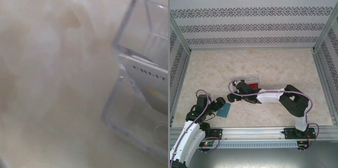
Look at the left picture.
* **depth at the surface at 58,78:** 16cm
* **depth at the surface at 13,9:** 18cm
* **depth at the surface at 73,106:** 15cm
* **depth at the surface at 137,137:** 14cm
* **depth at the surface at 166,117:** 14cm
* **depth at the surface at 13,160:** 16cm
